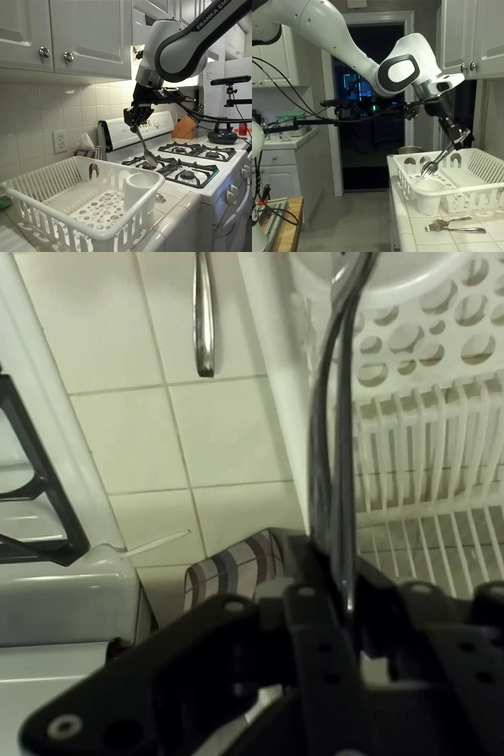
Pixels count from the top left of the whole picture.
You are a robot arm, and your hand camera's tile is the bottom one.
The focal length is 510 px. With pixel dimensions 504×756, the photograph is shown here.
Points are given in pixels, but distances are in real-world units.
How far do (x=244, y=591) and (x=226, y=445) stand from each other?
0.14m

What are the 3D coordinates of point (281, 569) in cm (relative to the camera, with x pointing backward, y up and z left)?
(-49.3, -6.3, -2.8)

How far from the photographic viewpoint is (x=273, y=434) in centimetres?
45.1

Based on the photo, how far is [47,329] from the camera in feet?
1.25

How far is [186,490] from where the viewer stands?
497mm

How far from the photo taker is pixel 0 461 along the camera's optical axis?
1.660ft

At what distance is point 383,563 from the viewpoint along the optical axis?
565mm

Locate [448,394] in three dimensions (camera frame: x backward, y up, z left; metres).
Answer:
(-0.411, 0.087, -0.154)

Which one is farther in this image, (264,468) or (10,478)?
(10,478)

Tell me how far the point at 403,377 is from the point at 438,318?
1.84 inches

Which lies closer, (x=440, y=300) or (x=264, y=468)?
(x=440, y=300)

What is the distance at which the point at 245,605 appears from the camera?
0.390ft

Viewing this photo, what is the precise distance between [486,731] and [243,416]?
0.38m

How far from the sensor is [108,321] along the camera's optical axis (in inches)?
14.85

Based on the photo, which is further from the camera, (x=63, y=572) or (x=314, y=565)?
(x=63, y=572)

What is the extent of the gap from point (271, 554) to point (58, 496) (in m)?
0.22

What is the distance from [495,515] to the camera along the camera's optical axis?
1.676ft
